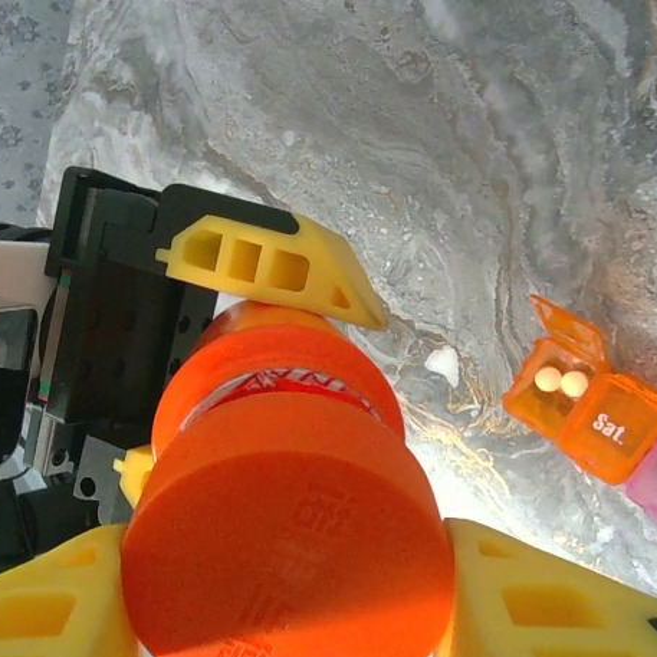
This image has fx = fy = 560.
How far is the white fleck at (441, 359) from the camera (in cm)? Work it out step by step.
Real size ≈ 1.8 cm
Opposite edges: (431, 352), (459, 372)
Apparent size = √((459 - 431)² + (372 - 352)²) = 34 px
Distance = focal length · real size / apparent size = 560 · 1.8 / 34 = 29.6 cm
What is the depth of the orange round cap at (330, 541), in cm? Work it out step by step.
Real size ≈ 4.6 cm
Opposite edges: (122, 541), (447, 541)
Apparent size = 447 - 122 = 325 px
Distance = focal length · real size / apparent size = 560 · 4.6 / 325 = 7.9 cm
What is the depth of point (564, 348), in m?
0.235
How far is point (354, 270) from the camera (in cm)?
15.8
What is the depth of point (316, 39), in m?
0.344
